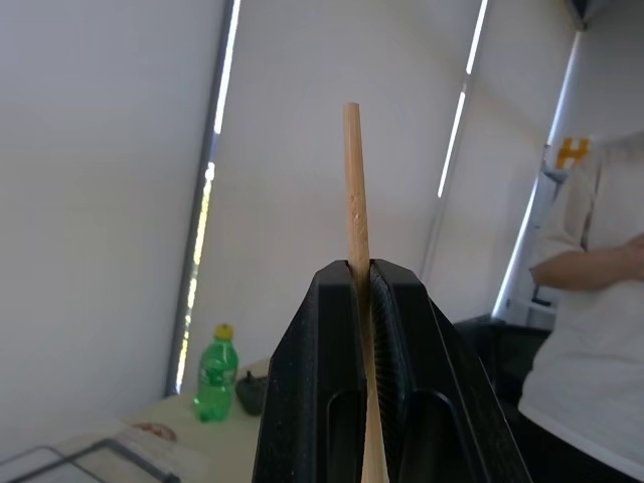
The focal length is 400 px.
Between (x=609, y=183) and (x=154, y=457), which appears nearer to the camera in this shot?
(x=154, y=457)

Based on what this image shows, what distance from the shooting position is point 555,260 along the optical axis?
35.43 inches

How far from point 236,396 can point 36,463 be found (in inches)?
12.74

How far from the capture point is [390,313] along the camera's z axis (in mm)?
72

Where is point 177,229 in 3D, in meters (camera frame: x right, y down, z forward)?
(-0.331, -0.038, 0.930)

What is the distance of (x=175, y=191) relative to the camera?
89.9cm

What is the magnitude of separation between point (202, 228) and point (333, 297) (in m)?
0.975

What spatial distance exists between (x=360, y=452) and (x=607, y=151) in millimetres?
1079

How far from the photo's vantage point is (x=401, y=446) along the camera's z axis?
0.212ft

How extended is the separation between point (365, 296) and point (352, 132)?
4.5 centimetres

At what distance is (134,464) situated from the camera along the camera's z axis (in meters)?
0.513

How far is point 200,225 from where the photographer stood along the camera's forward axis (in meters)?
0.988

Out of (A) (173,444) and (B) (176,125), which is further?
(B) (176,125)

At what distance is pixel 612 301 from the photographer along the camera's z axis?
855mm

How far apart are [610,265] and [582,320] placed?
0.461ft

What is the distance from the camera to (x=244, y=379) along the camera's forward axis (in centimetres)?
74.3

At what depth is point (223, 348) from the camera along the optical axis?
66.1 cm

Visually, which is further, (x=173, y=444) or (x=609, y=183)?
(x=609, y=183)

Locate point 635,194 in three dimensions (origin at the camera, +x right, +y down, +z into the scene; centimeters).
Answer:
(68.0, -11.2, 84.6)

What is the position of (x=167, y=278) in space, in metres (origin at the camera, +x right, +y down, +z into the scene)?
(-0.358, 0.076, 0.938)

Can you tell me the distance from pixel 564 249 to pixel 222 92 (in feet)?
2.857
